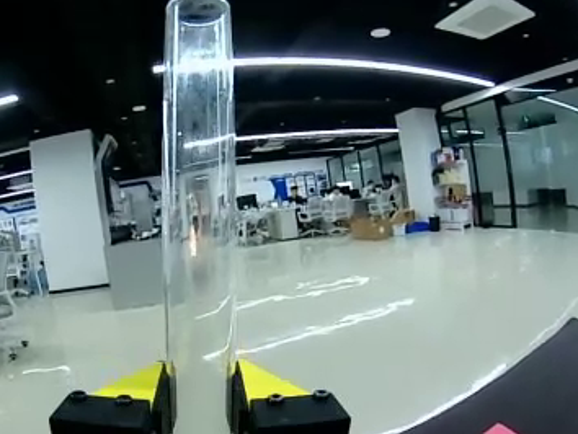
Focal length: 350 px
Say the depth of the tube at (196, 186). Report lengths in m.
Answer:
0.09 m
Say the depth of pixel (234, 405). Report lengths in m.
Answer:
0.09 m
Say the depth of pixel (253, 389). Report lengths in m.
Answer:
0.09 m
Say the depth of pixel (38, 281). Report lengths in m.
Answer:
4.00 m
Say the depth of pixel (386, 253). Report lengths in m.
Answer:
4.83 m
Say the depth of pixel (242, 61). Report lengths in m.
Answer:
3.58 m
